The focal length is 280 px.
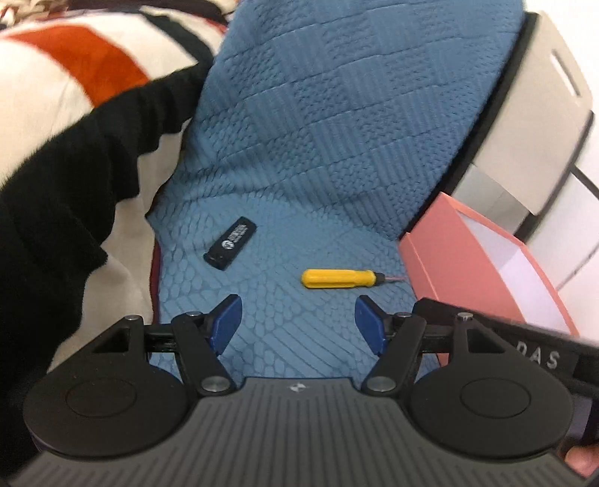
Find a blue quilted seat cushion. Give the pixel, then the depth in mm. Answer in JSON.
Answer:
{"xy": [318, 157], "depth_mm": 372}

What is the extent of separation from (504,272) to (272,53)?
61.5cm

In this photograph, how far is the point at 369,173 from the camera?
384 mm

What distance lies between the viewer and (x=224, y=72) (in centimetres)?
28.6

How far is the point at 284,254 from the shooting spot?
32.2 cm

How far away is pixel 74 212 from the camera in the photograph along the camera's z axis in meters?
0.112

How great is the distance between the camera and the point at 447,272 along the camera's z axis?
327 mm

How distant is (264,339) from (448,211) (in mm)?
298

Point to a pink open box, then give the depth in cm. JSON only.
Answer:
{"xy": [457, 259], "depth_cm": 31.7}

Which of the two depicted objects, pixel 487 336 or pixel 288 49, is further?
pixel 288 49

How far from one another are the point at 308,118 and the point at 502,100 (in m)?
0.299

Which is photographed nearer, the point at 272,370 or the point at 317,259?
the point at 272,370

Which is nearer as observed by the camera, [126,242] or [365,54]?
[126,242]

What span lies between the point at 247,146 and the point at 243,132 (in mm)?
19

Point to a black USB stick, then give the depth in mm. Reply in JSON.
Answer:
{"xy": [230, 243], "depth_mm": 289}

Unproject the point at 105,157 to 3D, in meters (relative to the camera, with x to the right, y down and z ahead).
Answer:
(-0.114, -0.046, 0.132)

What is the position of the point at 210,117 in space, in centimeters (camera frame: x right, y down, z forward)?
(-11.1, -14.9, 31.8)

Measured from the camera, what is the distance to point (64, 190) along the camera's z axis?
0.101 m

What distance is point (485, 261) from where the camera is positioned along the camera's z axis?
0.272m

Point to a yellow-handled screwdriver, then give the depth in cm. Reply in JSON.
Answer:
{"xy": [339, 278], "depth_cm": 30.9}

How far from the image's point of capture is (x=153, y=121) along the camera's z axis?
0.209 meters
